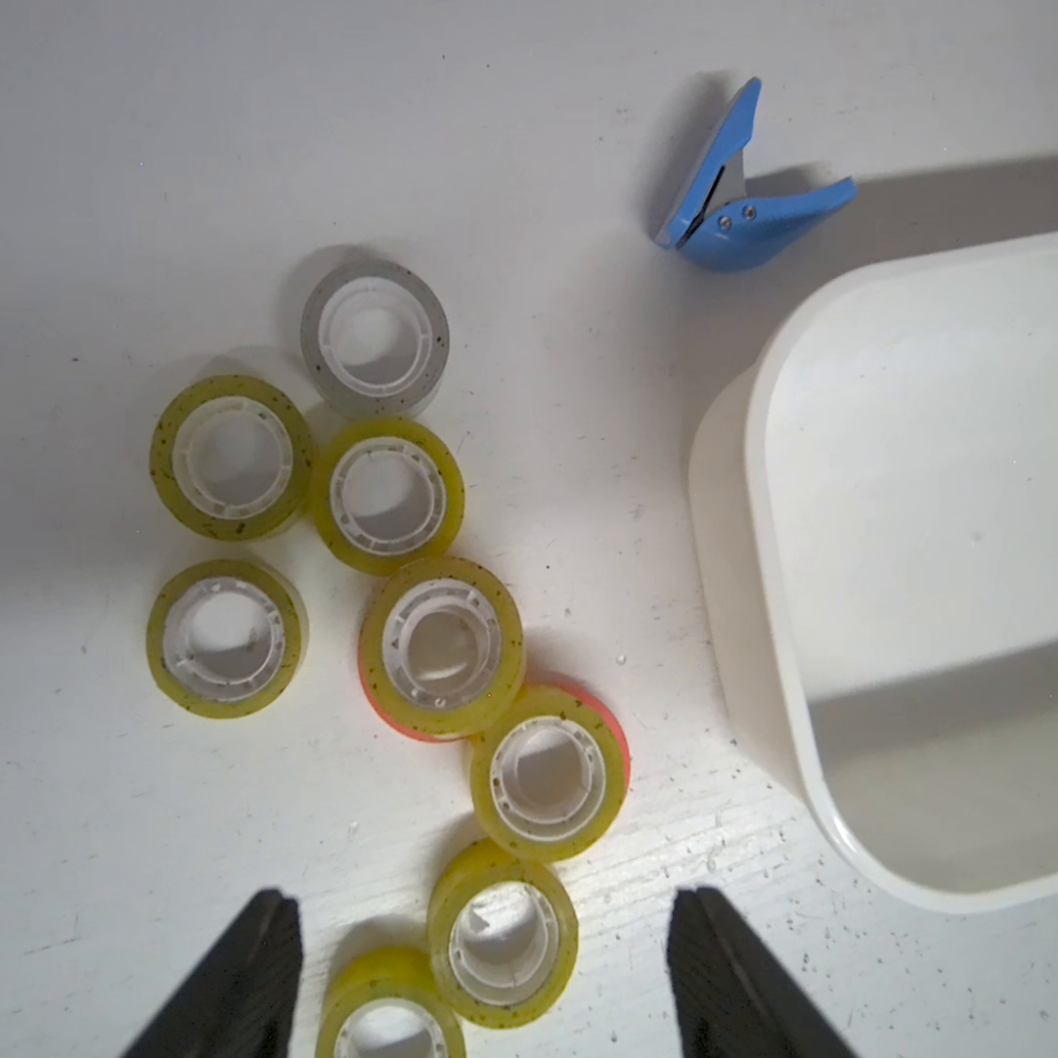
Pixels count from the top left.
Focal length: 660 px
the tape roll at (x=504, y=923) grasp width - 1.9 inches
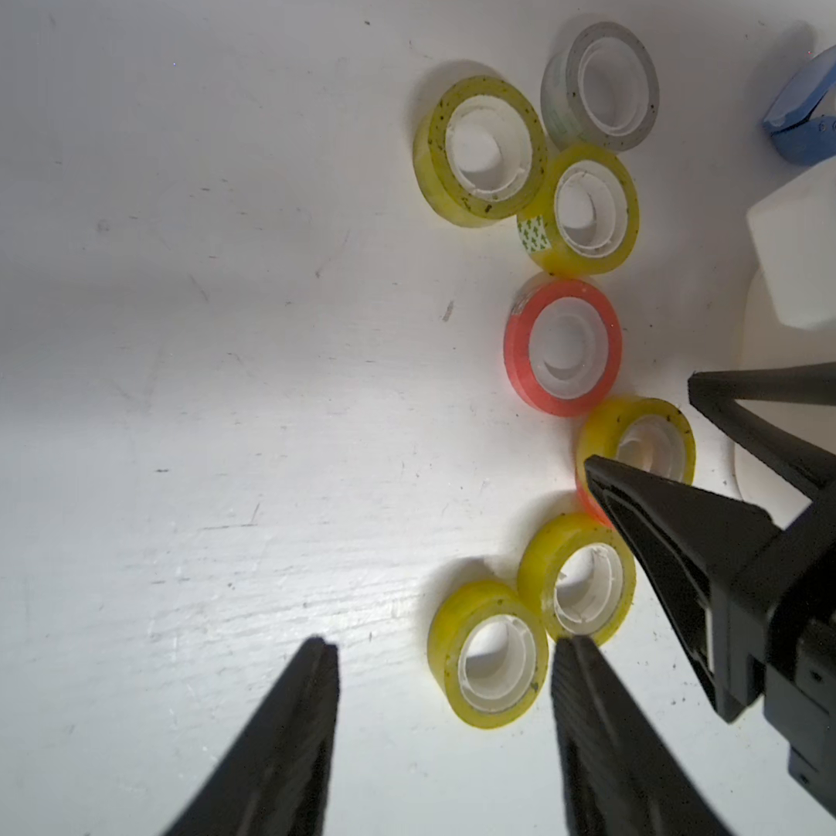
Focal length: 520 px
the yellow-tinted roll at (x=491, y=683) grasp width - 1.7 inches
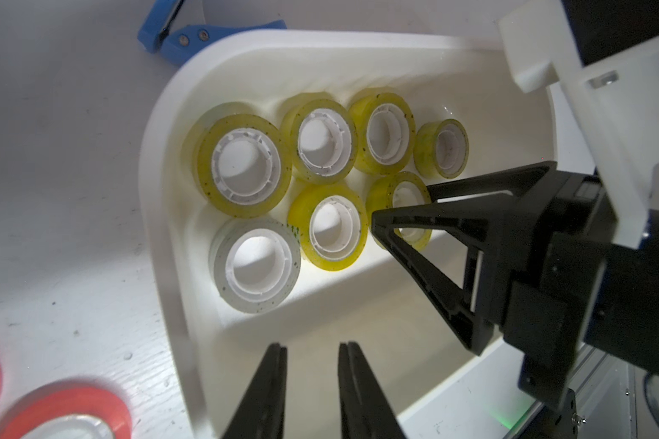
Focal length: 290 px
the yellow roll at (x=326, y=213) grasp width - 1.7 inches
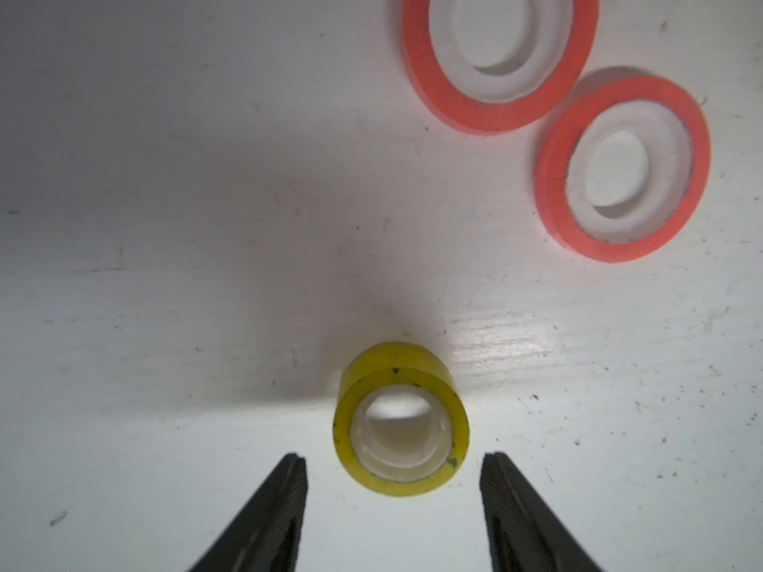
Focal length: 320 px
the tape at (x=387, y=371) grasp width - 1.7 inches
